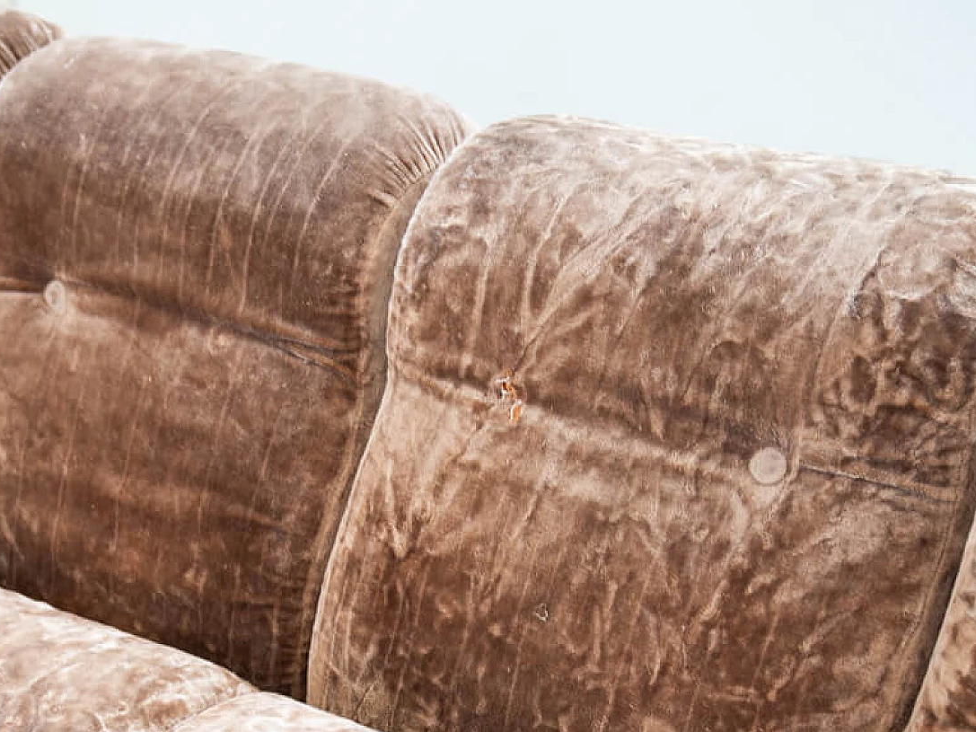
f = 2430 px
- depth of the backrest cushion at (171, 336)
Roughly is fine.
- 2.4 m
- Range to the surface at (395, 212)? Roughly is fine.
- 2.3 m
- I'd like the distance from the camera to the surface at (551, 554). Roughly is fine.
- 2.1 m
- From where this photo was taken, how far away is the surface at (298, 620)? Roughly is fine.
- 2.4 m
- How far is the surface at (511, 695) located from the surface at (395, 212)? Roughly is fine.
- 0.5 m
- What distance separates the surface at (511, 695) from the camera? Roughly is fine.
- 2.2 m
